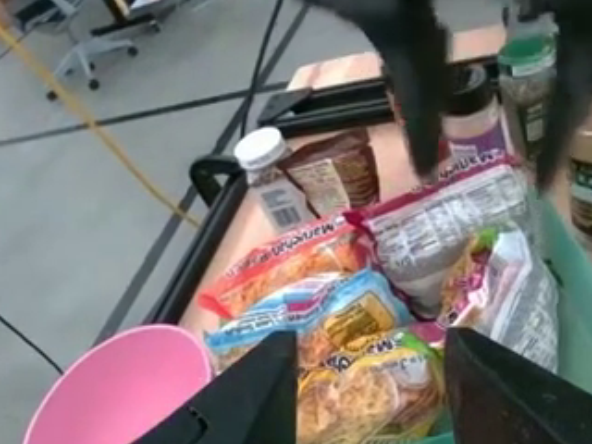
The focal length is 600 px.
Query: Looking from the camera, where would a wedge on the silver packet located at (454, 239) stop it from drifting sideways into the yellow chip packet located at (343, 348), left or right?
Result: left
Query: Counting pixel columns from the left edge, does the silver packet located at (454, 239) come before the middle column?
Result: no
